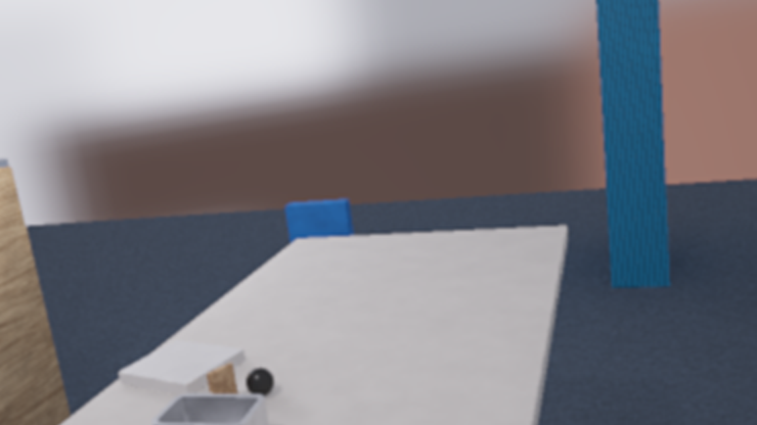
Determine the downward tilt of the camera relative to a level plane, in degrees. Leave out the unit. 13
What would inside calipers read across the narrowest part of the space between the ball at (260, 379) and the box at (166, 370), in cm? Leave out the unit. 8.9
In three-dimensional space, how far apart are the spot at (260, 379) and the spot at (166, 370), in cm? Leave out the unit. 19.4
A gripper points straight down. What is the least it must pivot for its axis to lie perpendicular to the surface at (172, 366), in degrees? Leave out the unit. 0
